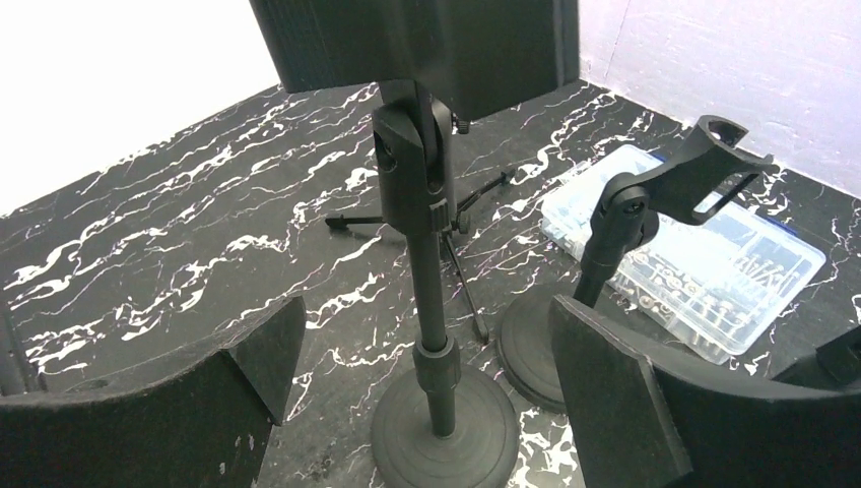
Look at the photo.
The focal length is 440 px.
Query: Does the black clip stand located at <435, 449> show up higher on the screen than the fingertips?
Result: No.
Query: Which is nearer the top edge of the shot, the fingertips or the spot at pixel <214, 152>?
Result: The spot at pixel <214, 152>.
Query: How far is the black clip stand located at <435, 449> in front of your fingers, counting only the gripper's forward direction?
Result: Roughly 0.8 centimeters.
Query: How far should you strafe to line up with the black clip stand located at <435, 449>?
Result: Right: 0.5 centimeters.
